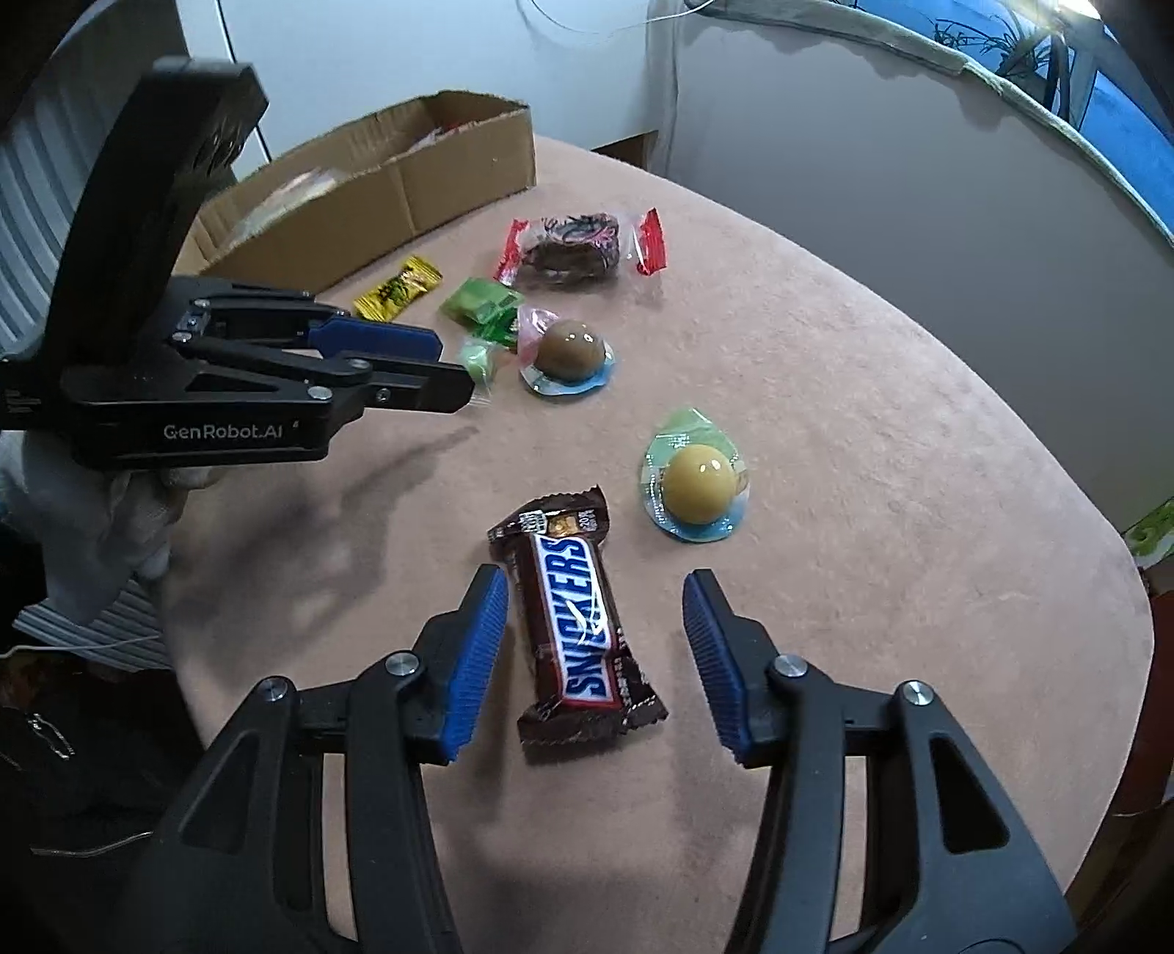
Sweeping your eyes across this photo in one direction, from which side, left or right, should you start so that the yellow-green packet at column 417, row 276 is seen before the yellow candy at column 698, row 481?
=> Left
If the yellow candy at column 698, row 481 were packed so it is in the same image column as the yellow-green packet at column 417, row 276, would that mean pushing it right?
=> No
